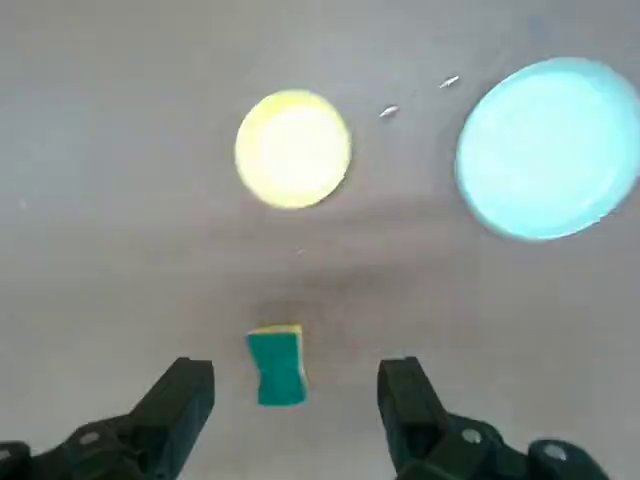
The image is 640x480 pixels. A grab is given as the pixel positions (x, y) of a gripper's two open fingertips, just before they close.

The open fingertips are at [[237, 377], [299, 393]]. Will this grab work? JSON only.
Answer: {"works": false, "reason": "finger_hits_object"}

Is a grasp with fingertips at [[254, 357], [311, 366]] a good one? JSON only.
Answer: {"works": true}

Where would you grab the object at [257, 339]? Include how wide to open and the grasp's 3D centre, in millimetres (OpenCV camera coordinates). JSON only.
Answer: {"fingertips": [[246, 345], [310, 349]], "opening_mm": 86, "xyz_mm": [-59, 136, 508]}

